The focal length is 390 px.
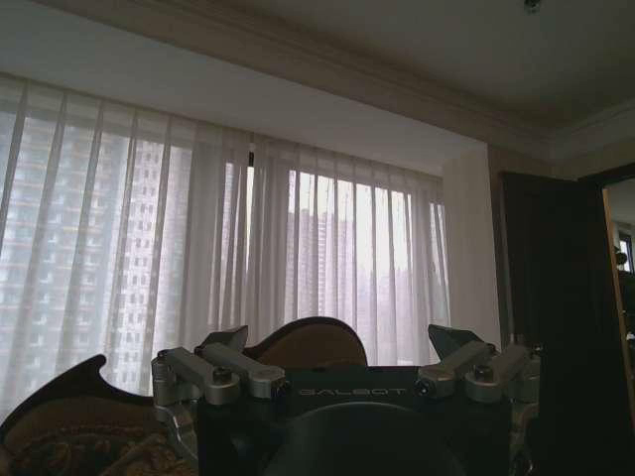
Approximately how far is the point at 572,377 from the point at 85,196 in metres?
3.006

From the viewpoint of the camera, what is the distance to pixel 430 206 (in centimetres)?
343.9

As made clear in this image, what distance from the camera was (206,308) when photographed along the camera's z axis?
2.405m

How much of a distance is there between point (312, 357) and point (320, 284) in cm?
89.8

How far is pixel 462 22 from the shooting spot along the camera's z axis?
72.06 inches

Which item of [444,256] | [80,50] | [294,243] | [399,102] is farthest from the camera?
[444,256]

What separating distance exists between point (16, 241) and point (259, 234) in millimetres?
1333

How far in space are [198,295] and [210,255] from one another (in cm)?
25.8

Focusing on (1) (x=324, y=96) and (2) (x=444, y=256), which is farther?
(2) (x=444, y=256)

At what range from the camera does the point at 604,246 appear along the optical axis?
2537 millimetres

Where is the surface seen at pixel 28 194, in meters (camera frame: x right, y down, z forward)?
(-1.546, -0.248, 2.063)

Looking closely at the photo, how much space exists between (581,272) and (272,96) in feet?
7.109

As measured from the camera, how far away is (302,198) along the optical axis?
2868 millimetres

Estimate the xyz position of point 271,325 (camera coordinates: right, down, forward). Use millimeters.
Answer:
(-315, 556, 2581)

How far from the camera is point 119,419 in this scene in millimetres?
1538

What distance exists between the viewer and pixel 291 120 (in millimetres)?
2357

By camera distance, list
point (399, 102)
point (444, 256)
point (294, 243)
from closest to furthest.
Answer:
1. point (399, 102)
2. point (294, 243)
3. point (444, 256)

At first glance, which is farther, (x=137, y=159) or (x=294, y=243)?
(x=294, y=243)

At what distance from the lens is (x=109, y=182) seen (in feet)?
7.412

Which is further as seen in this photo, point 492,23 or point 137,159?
point 137,159

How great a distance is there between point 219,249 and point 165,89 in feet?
3.208

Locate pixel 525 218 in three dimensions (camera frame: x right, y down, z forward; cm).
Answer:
(126.1, -14.0, 237.8)

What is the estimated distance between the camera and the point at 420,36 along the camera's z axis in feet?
6.364
